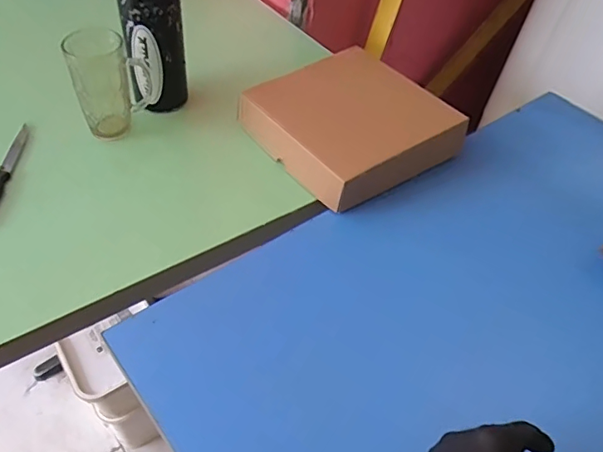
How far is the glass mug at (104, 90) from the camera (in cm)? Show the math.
Endpoints: (106, 27), (106, 140)
Actual size ≈ 15.4 cm
Apparent size = 140 − 27 = 113 px
Focal length ≈ 490 px
Depth = focal length × actual size / apparent size = 490 × 15.4 / 113 = 66.8 cm
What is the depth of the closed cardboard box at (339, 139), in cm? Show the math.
Endpoints: (238, 105), (468, 123)
Actual size ≈ 32.2 cm
Apparent size = √((468 − 238)² + (123 − 105)²) = 231 px
Depth = focal length × actual size / apparent size = 490 × 32.2 / 231 = 68.3 cm
